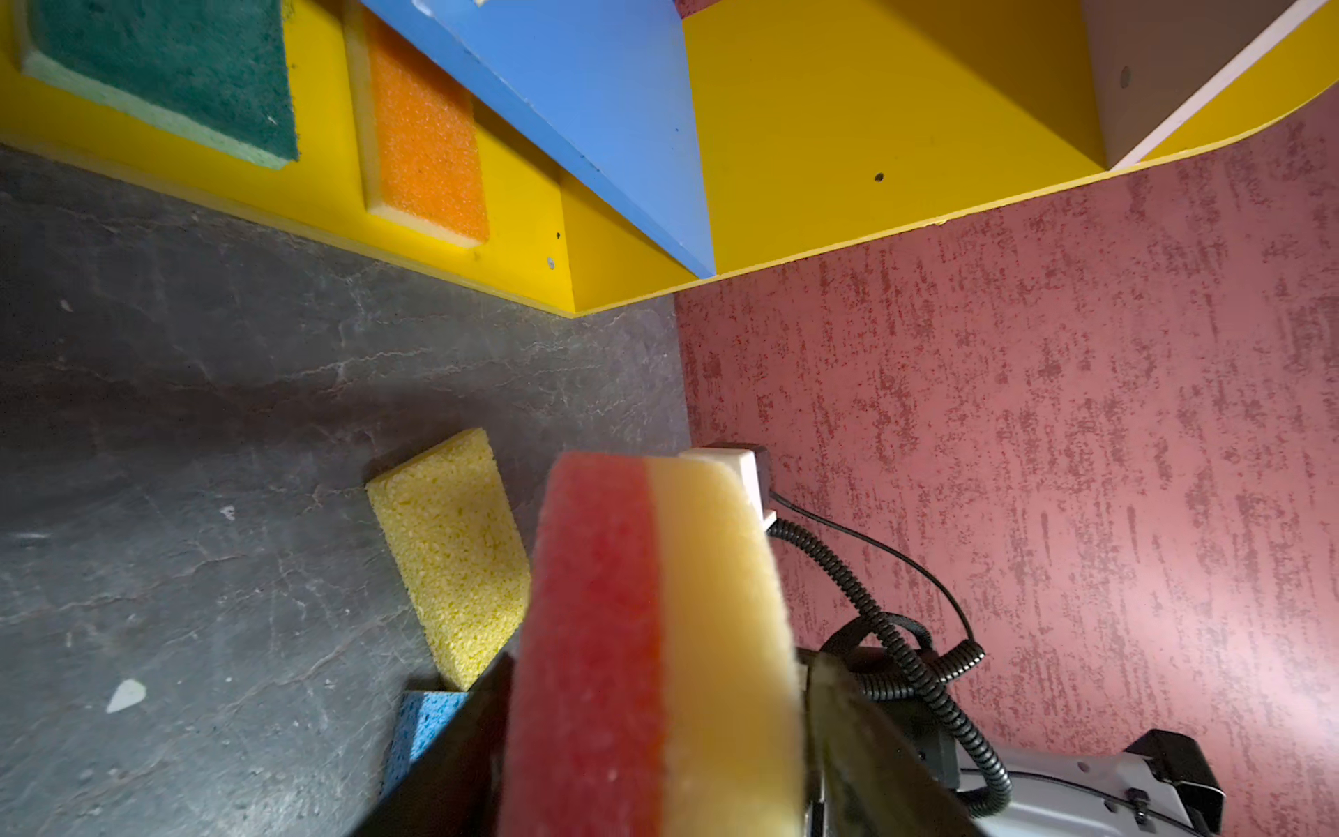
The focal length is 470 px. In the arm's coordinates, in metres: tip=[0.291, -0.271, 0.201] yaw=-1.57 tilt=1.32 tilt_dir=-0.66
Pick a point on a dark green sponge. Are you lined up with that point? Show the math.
Dark green sponge: pixel (178, 62)
Where the gripper would land if lowered vertically: (146, 668)
Error right in the picture ≈ -0.064 m (as if seen from straight overhead; perspective puts the point's pixel right of the landing spot)
Error up in the picture ≈ 0.182 m
Picture right, in the arm's axes = (cos(yaw), sin(yaw)) = (cos(-1.57), sin(-1.57)) = (0.001, -1.000)
Picture up, in the arm's axes = (-sin(yaw), cos(yaw)) = (1.000, 0.001)
Move = error right × picture right + error up × picture up = -0.064 × (0.001, -1.000) + 0.182 × (1.000, 0.001) = (0.182, 0.064) m
Goal = tip + move = (0.291, -0.271) + (0.182, 0.064) = (0.473, -0.207) m
Distance to move = √(0.182² + 0.064²) = 0.193 m
Lined up (within 0.02 m)? 0.193 ≥ 0.02, so no
